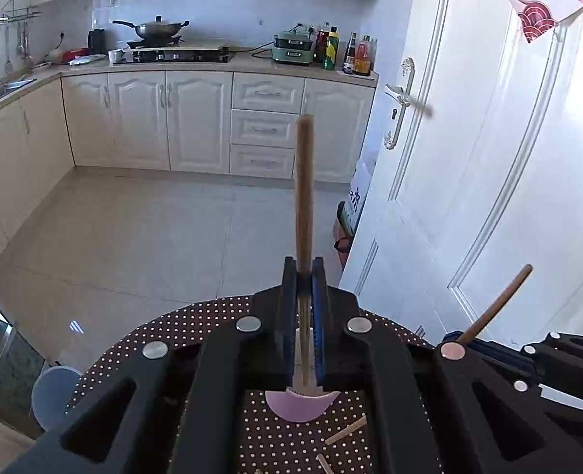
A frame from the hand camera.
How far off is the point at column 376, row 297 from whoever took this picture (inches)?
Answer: Roughly 35.2 inches.
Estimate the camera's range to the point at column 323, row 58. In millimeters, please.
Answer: I'd say 1603 millimeters.
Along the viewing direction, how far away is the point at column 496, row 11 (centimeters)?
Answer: Estimated at 31.5 centimeters.
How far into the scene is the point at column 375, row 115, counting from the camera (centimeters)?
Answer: 154.4 centimeters, roughly.
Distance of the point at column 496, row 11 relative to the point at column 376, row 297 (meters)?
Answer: Estimated: 0.812 meters.
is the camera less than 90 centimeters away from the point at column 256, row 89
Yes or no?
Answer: no
